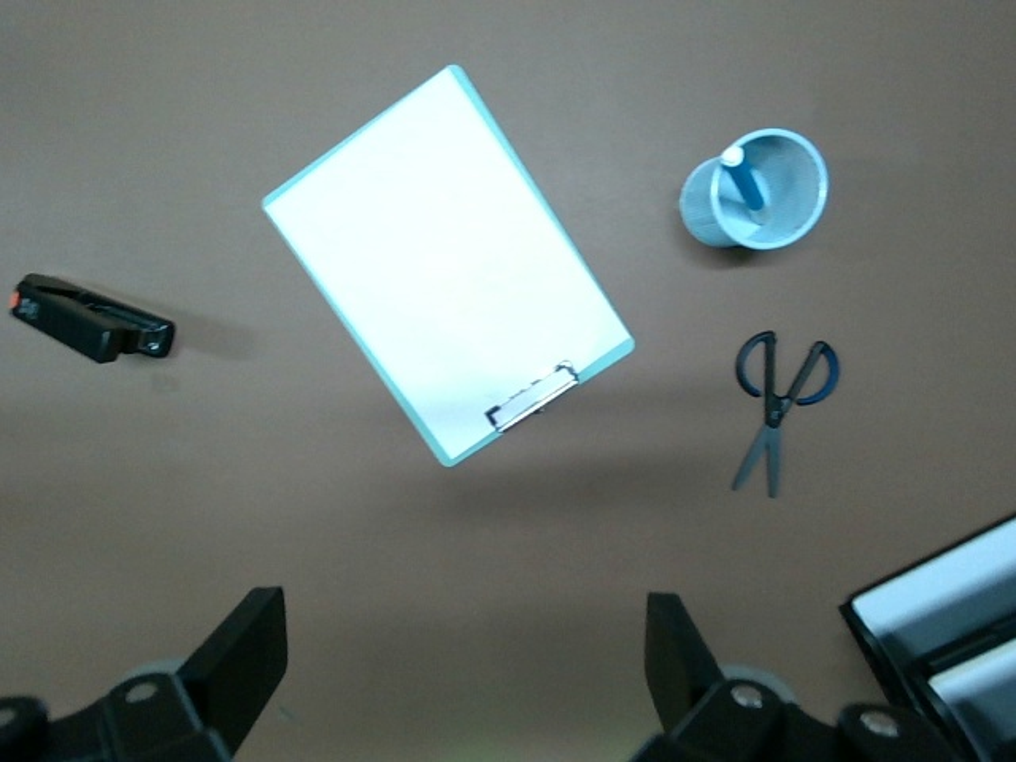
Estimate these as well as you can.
Operator: From this photo, how wide is the blue cup near (773, 167) (millimeters)? Just the number.
Robot: 118
Operator: Planning a pinch grasp on the clipboard near (421, 226): how wide is it (millimeters)? Just the number.
Robot: 222
Operator: How far into the scene is the blue cup near (773, 167), counting from the camera (millimeters)? Just the number.
Robot: 516
Operator: depth from camera for the clipboard near (421, 226)
(in millimeters) Just the number.
Robot: 572
Operator: How far is the blue marker near (732, 159) from where the picture was taken (millimeters)? Just the number.
Robot: 448
